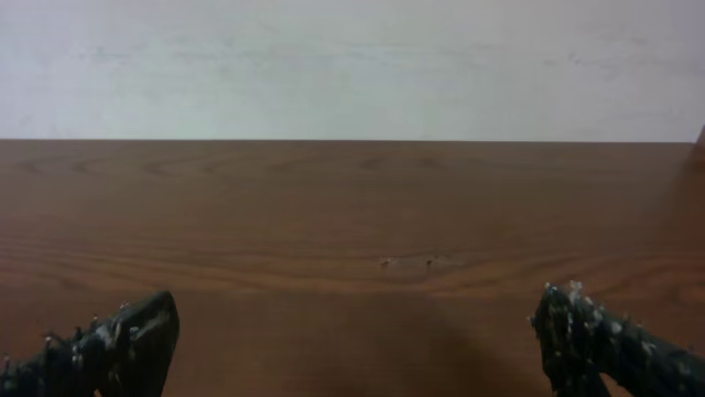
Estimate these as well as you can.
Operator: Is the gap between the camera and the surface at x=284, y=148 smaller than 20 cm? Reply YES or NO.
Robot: NO
